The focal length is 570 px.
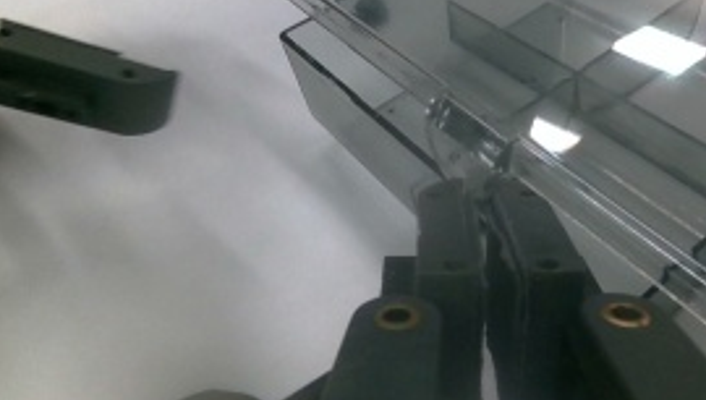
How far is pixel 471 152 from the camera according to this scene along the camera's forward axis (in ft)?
0.33

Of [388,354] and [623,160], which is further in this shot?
[623,160]

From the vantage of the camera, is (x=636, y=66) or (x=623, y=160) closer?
(x=623, y=160)

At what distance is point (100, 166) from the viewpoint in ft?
0.74

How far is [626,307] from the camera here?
64mm

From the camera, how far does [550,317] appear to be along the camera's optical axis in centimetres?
6.9

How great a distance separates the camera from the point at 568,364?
0.07 meters

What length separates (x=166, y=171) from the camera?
0.704 feet

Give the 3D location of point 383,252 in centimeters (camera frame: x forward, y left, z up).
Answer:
(16.7, -0.9, -1.5)

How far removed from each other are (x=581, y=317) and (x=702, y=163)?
10.7 centimetres

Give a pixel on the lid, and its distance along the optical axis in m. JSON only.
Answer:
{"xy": [605, 24], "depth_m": 0.202}

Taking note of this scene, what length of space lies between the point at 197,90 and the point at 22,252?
0.09 metres

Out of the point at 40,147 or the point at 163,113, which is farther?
the point at 40,147

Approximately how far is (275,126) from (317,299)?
7.8 centimetres

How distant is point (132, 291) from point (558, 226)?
0.14 m

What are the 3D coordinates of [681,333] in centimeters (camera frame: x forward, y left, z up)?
(5.9, -3.7, -1.5)

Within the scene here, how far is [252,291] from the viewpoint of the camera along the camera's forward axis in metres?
0.17

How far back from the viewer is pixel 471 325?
71 millimetres
